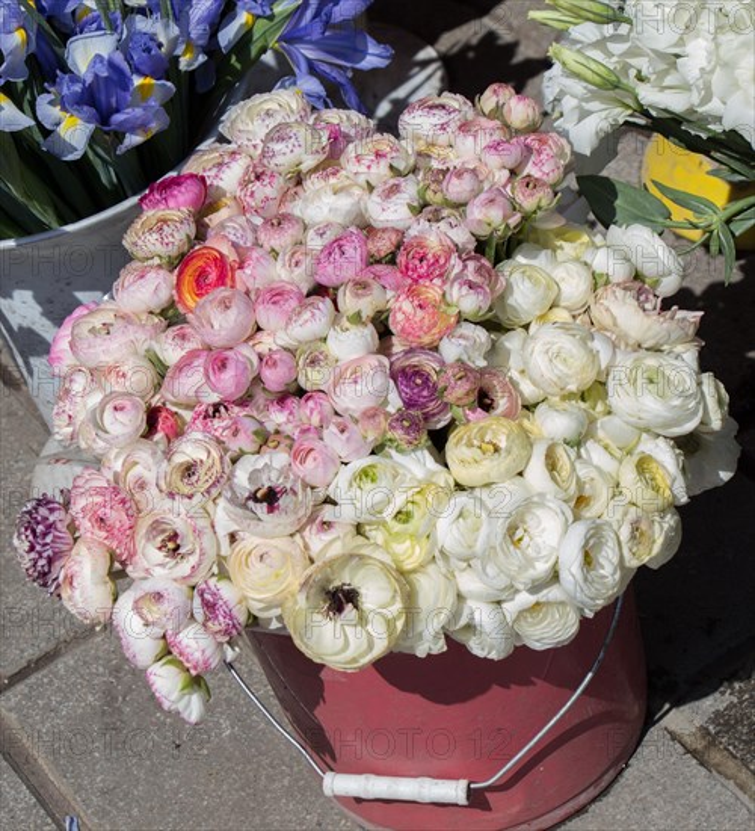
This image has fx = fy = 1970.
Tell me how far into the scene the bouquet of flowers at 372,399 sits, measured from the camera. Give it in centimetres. 115.8 centimetres
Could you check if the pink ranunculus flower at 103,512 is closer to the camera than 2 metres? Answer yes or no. Yes
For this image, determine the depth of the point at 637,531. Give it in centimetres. 117.1 centimetres
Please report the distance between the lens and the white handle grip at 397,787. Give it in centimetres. 138.4 centimetres
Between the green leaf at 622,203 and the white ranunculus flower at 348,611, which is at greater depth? The green leaf
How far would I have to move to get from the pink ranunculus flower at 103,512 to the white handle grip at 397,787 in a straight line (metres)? 0.339 metres
